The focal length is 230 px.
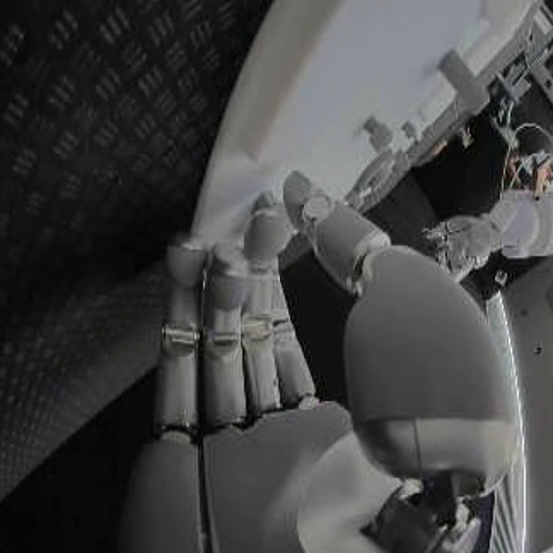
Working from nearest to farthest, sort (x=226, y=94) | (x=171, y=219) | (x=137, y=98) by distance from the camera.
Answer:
(x=137, y=98)
(x=226, y=94)
(x=171, y=219)

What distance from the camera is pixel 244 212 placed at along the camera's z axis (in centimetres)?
13.5

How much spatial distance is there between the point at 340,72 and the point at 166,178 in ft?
0.229

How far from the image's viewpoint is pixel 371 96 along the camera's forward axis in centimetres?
9.1

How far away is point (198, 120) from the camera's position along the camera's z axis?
7.1 centimetres

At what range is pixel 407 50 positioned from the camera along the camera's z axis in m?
0.072

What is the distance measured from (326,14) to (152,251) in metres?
0.105

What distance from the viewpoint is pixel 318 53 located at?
52 millimetres

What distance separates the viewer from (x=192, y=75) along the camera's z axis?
5.6 centimetres

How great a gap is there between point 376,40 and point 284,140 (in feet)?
0.147

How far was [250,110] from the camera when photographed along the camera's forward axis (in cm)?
6.9

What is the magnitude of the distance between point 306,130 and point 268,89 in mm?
26

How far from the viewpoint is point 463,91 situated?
0.316 feet

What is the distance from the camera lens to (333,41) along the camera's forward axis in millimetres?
51

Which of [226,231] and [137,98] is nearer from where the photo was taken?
[137,98]

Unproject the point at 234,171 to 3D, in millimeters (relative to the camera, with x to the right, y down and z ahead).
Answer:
(-19, -37, 98)

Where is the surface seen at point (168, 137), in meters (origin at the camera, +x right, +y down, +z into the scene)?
(-0.037, -0.036, 0.068)

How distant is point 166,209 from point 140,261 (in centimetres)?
2.7

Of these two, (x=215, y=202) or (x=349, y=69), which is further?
(x=215, y=202)

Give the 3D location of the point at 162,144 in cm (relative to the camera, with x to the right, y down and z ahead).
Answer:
(-3.9, -3.4, 6.8)

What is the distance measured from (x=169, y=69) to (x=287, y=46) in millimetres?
33

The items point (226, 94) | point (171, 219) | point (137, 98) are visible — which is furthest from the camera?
point (171, 219)

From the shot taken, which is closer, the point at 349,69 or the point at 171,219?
the point at 349,69
